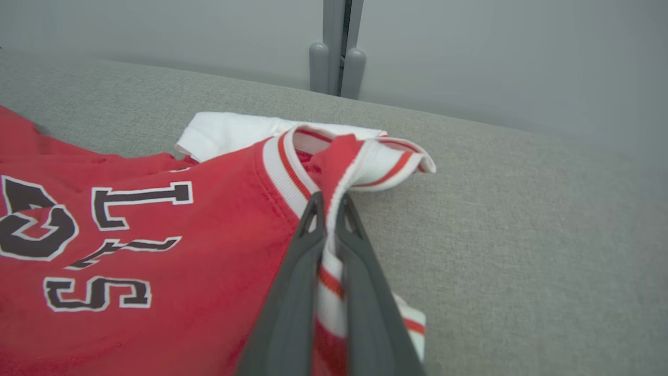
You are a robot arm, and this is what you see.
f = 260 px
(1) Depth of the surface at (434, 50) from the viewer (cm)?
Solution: Around 43.7 centimeters.
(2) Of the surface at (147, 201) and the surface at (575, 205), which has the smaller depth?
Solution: The surface at (147, 201).
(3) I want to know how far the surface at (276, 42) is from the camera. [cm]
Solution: Around 48.0 centimeters.
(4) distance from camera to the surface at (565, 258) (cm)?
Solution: Around 17.9 centimeters.
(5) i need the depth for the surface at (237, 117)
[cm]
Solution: Around 18.4 centimeters.
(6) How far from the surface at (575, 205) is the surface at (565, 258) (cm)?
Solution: Around 5.3 centimeters.
